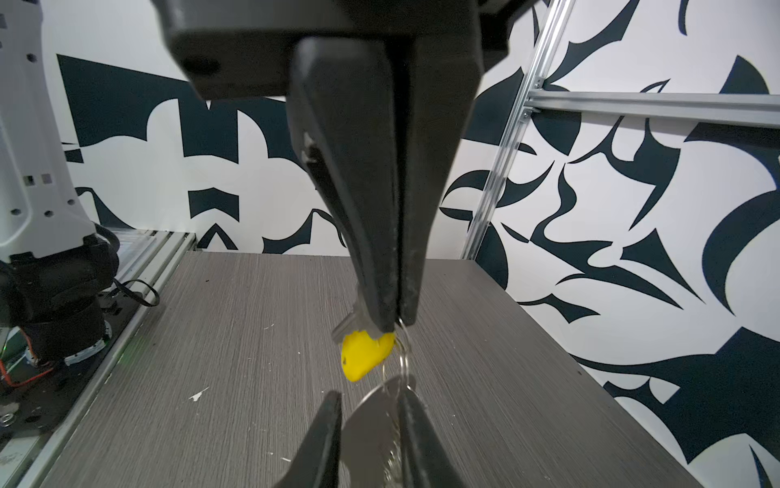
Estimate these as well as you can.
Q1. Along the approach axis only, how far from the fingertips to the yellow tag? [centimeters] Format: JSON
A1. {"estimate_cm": 2.4}

